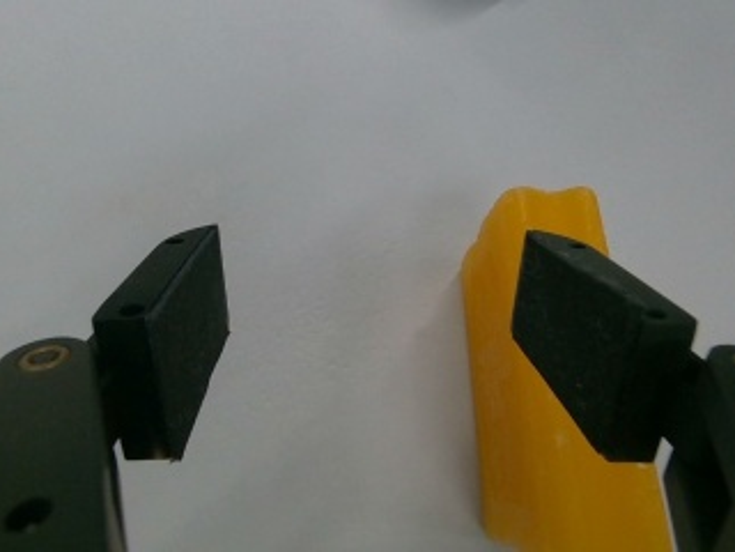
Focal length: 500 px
**Estimate the distance from the camera to point (95, 442). Report lengths in centimeters.**
approx. 5.6 centimeters

**The yellow block at pixel (543, 461) — depth, in centimeters?**
approx. 13.3 centimeters

**Which has the larger depth value, point (552, 332) or point (308, 399)?**
point (308, 399)

**which of point (600, 514) and point (504, 516) does the camera see from farther away**
point (504, 516)

**Find out if point (304, 194) is farther than 10 centimeters from the camera**
yes

**For the log: distance between the yellow block at pixel (543, 461) and point (95, 442), in centimeters?**
approx. 11.3 centimeters

**depth from camera for point (559, 270)
Report lengths in centimeters.**
approx. 9.4 centimeters

